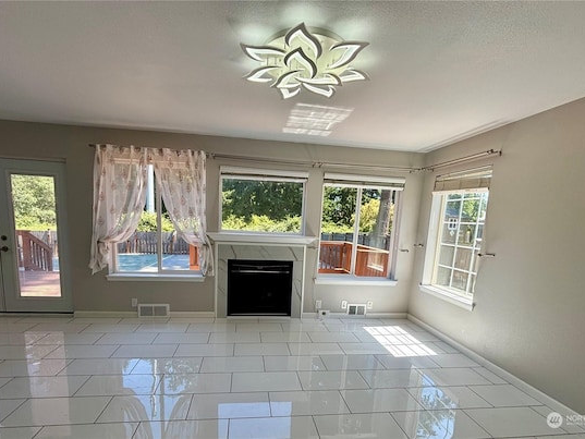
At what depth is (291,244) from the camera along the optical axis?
11.6 ft

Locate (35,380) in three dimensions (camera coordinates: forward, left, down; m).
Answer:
(1.95, 2.10, 1.31)

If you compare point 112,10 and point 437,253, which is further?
point 437,253

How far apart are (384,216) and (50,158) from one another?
14.7ft

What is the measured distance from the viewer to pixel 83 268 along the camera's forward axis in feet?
10.2

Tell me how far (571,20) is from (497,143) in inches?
65.1

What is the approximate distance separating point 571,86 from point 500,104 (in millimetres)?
377

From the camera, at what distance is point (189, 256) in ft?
11.4

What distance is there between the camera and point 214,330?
10.0 ft

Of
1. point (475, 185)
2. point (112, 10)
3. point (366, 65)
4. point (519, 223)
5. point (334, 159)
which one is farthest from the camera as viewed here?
point (334, 159)

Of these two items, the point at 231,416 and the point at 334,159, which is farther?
the point at 334,159

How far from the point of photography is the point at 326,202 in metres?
3.74

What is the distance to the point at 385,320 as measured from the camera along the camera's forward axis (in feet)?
12.5

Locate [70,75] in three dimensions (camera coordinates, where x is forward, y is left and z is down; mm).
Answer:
(1778, 1642, -1058)

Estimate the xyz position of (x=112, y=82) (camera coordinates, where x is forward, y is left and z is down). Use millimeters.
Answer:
(1870, 1383, -1050)

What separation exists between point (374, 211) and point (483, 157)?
1.44m

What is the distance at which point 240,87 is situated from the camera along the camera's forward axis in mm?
1963

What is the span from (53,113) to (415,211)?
15.1 feet

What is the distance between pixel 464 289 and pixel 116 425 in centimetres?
358

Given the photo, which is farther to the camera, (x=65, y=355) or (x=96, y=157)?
(x=96, y=157)

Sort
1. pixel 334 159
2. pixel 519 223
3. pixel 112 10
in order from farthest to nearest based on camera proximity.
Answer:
pixel 334 159 > pixel 519 223 > pixel 112 10

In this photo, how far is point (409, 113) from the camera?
2428 mm

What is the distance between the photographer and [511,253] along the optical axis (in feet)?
8.36
